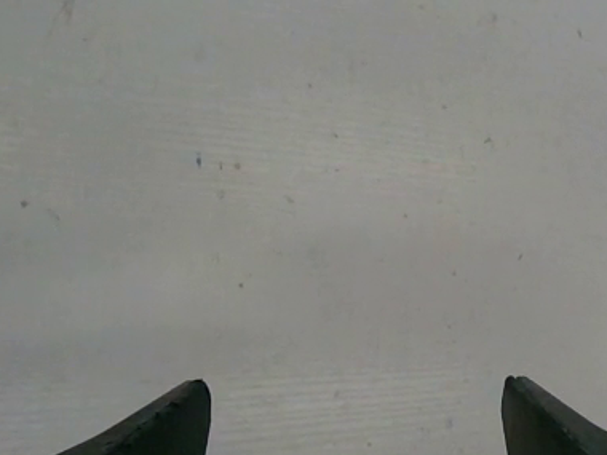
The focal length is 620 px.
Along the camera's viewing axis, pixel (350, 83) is 12.9in out.
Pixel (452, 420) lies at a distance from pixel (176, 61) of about 9.5in.
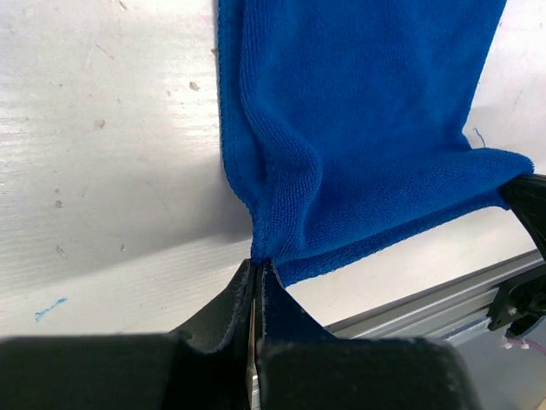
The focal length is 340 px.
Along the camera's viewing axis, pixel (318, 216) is 6.0in out.
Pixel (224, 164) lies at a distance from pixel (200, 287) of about 2.8in.
